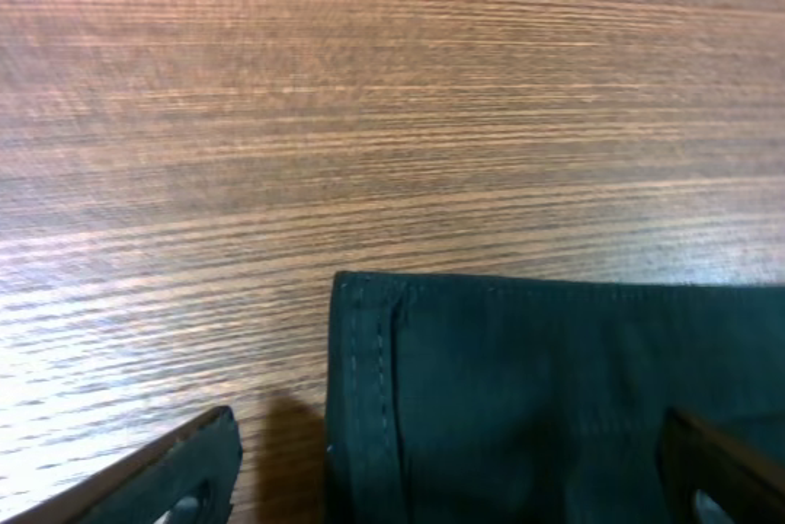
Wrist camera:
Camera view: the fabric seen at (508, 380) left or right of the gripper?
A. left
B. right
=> B
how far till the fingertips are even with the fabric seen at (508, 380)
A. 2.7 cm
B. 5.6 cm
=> A
